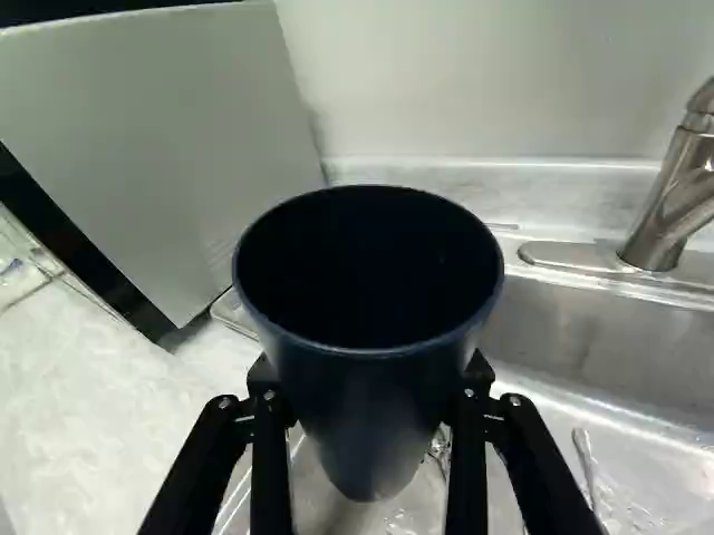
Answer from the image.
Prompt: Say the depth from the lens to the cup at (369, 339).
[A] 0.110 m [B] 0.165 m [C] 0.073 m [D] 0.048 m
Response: B

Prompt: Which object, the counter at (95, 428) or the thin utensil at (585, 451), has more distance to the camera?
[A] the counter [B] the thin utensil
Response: B

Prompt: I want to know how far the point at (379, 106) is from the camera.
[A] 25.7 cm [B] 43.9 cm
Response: B

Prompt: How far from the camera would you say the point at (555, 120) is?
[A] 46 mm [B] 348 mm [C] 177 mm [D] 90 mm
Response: B

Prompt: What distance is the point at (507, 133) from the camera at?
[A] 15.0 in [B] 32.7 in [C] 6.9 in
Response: A

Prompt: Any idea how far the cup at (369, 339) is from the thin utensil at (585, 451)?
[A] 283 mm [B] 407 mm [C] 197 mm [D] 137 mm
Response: B

